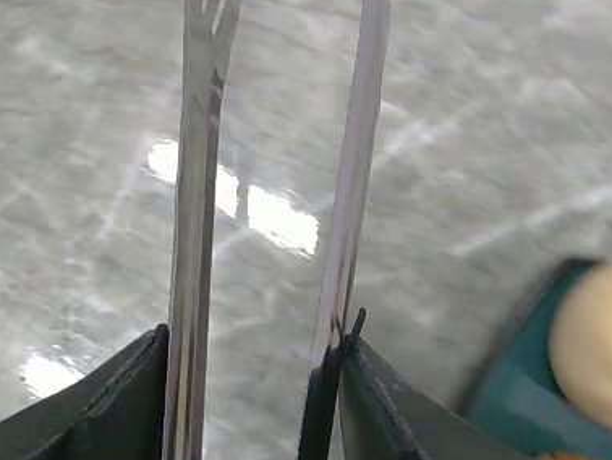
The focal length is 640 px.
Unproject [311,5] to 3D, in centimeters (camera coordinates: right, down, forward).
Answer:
(0.2, -8.4, 24.5)

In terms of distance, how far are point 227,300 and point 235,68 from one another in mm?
87

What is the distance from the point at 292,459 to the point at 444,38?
16.7 cm

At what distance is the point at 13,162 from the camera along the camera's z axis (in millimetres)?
237

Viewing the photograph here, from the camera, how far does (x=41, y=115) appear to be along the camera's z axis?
23.9cm

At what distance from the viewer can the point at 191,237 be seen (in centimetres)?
23.5

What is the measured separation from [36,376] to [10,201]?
0.067 meters

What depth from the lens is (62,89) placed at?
0.240 m

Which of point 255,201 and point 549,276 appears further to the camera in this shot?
point 255,201

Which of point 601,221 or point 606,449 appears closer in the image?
point 606,449

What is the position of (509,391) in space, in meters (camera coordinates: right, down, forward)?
(0.068, 0.054, 0.212)

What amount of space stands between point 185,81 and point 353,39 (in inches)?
2.57

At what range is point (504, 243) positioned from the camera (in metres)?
0.237

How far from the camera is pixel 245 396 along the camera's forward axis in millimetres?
230

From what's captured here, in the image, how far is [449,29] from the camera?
0.802ft

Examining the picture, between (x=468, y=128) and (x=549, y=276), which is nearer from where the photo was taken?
(x=549, y=276)

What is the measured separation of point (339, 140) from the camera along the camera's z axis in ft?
0.787

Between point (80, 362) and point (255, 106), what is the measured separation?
0.116 m

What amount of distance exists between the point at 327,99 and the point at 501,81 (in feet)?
0.213

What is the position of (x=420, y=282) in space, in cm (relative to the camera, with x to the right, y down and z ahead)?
(4.2, 2.0, 23.5)

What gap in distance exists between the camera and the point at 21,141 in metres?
0.238
